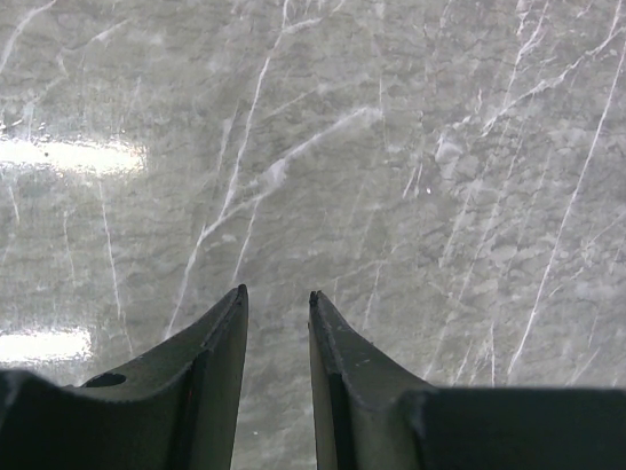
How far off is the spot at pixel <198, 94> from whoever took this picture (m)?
0.28
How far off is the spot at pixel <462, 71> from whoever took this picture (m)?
0.36
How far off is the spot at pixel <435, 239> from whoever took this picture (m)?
0.35
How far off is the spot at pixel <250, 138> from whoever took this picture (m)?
0.30
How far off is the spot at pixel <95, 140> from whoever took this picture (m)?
0.26
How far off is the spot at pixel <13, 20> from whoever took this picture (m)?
0.25
